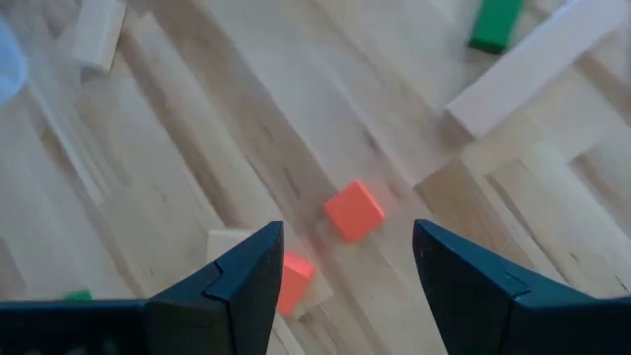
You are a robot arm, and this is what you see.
What sign is the green block near (498, 15)'s horizontal offset from centre if leftward counts as positive, positive or negative? Answer: Negative
Is it false that the green block near (498, 15) sits left of the photo's centre? Answer: Yes
